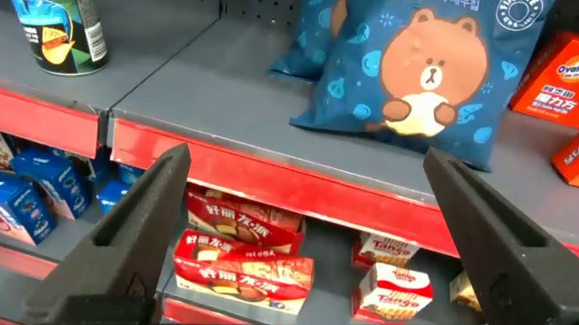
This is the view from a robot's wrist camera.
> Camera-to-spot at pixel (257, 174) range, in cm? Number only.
26.4
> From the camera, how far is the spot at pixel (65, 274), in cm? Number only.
6.5
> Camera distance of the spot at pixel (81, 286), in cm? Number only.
6.2
